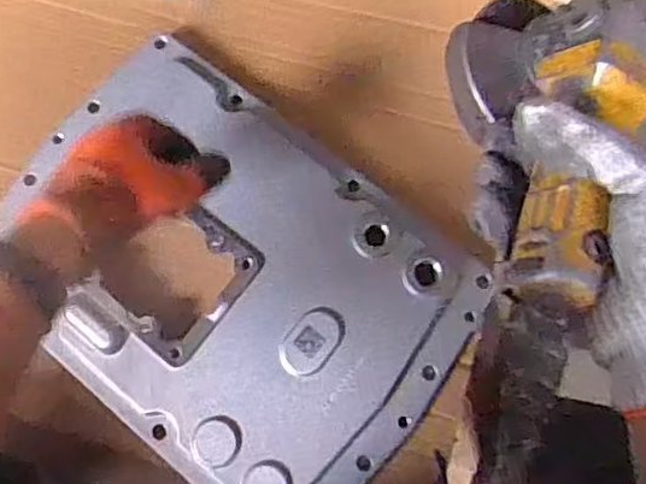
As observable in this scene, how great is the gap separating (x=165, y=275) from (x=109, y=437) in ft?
0.462

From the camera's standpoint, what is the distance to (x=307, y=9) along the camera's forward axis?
2.142ft

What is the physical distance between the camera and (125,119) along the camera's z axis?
1.470 ft

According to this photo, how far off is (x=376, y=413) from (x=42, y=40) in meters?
0.467

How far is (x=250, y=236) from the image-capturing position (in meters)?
0.589

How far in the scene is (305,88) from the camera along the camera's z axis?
67.4cm

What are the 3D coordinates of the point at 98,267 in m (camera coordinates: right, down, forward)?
(-0.190, 0.021, 0.581)

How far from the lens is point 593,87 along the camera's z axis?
0.353 metres

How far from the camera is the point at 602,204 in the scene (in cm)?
32.9

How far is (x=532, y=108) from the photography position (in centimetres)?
33.7

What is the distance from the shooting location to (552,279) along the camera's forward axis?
32.6 cm

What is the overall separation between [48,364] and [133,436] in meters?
0.091

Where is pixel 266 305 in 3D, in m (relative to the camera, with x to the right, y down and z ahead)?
(-0.048, 0.049, 0.581)

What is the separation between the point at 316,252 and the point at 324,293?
34 mm

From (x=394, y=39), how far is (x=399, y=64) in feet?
0.076

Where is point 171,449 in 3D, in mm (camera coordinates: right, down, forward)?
(-124, 164, 579)

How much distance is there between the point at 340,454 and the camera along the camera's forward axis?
57.5cm

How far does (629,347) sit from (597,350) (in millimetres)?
15
